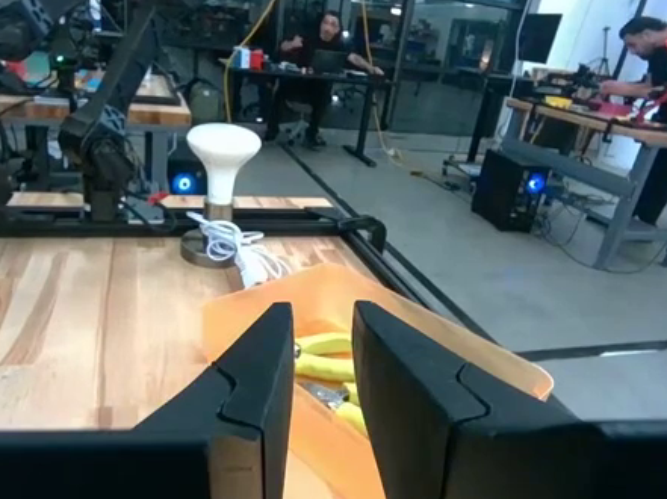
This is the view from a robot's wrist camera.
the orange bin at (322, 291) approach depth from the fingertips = 40 centimeters.
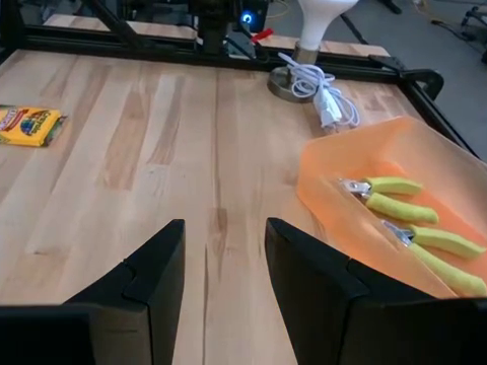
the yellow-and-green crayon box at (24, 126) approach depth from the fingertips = 33 centimeters.
